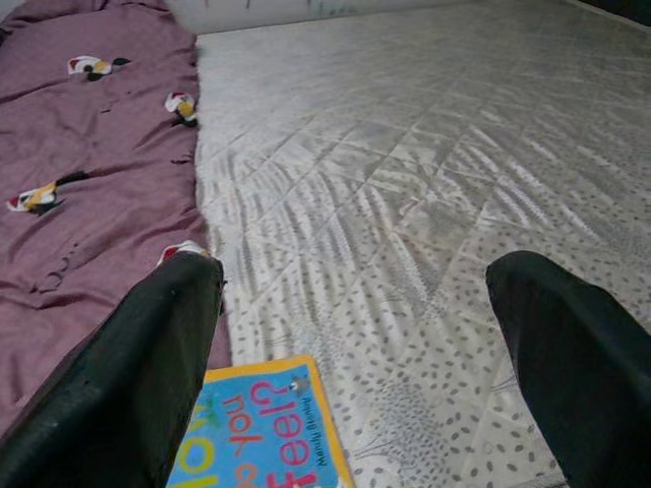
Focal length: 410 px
### Looking at this photo, would you say the spot at pixel (389, 355) is nearer to the camera than the spot at pixel (576, 462)?
No

### Can you see whether the spot at pixel (180, 170) or the spot at pixel (255, 89) is farther from the camera?
The spot at pixel (255, 89)

### Along the viewing direction, how far away is the spot at pixel (180, 39), in cm?
~101.1 centimeters

### Of the spot at pixel (204, 210) and the spot at pixel (360, 54), is the latter farther from the camera?
Yes

### Could you work out the distance between the spot at pixel (576, 462) and the spot at pixel (180, 39), in cm?
~114.7 centimeters

